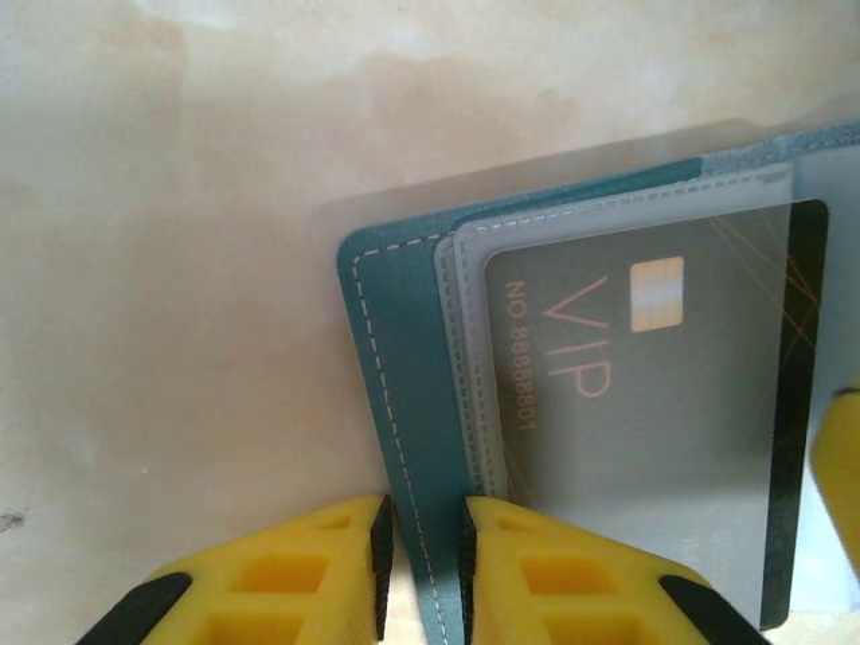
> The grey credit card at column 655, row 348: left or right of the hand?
Right.
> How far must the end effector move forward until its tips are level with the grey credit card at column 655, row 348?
0.007 meters.
